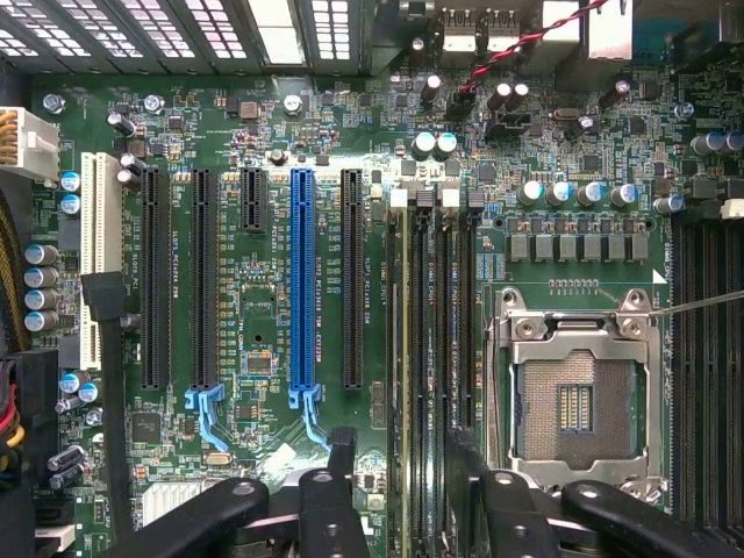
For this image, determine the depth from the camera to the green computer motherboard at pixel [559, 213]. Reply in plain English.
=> From the lens, the green computer motherboard at pixel [559, 213] is about 199 millimetres away.
